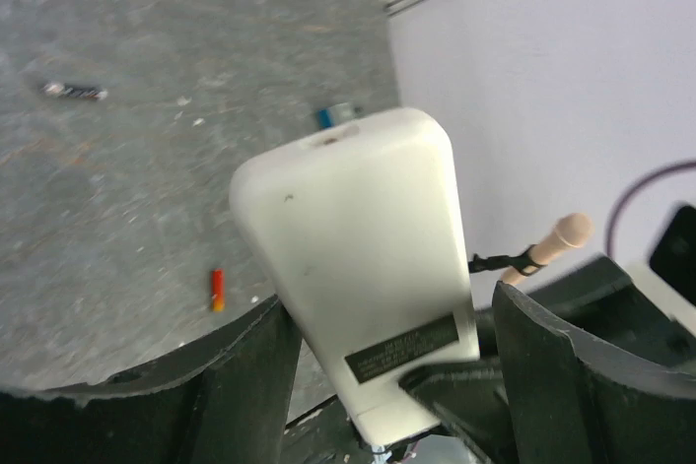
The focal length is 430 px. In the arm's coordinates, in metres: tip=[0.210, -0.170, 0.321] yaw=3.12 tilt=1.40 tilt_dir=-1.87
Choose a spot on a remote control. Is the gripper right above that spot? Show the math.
Remote control: at (365, 267)
Going straight down, the gripper lands at: (30, 348)
Gap right in the picture ~ -0.036 m (measured in the arm's xy plane; from this camera angle, the point appears right of the landing spot)
Gap up in the picture ~ -0.003 m
Picture right, in the arm's axes = (cos(yaw), sin(yaw)) = (cos(3.12), sin(3.12)) = (-1.000, 0.022)
Picture up, in the arm's axes = (-sin(yaw), cos(yaw)) = (-0.022, -1.000)
Move = gap right * picture right + gap up * picture up = -0.036 * (-1.000, 0.022) + (-0.003) * (-0.022, -1.000) = (0.036, 0.002) m
Target = tip + move = (0.210, -0.170) + (0.036, 0.002) = (0.246, -0.168) m
Distance to move = sqrt(0.036**2 + 0.002**2) = 0.036 m
Lined up (within 0.02 m)? 0.036 >= 0.02, so no
